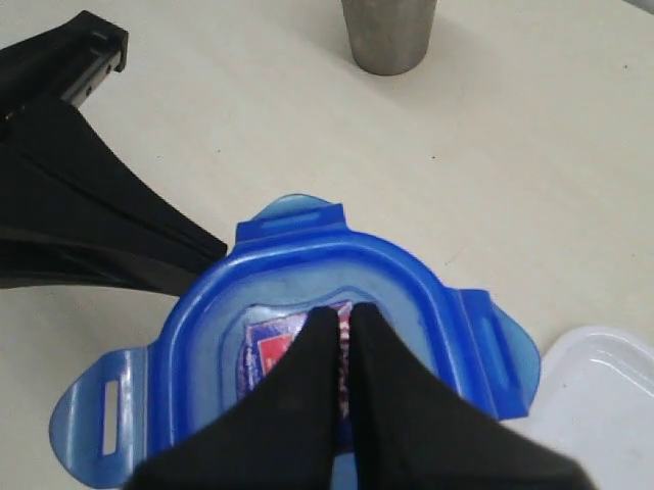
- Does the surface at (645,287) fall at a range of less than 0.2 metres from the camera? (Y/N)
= N.
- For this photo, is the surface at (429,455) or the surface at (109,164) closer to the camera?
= surface at (429,455)
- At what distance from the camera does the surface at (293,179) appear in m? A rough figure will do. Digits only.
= 0.37
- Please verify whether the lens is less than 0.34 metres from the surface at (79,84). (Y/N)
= Y.
